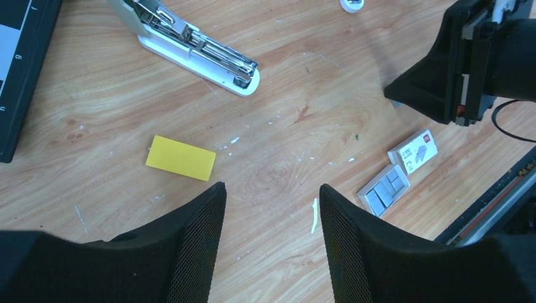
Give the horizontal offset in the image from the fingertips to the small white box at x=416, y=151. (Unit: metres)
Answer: 0.157 right
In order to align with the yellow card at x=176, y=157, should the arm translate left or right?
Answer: left
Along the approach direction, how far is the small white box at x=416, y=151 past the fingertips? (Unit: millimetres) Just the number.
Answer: 116
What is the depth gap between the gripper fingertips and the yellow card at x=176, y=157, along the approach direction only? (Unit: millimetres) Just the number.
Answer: 54
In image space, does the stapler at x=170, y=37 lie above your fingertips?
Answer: Yep.
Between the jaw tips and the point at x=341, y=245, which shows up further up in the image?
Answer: The jaw tips.
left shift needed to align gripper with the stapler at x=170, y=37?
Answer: Yep.
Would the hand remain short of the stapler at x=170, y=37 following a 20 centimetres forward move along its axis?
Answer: Nope.
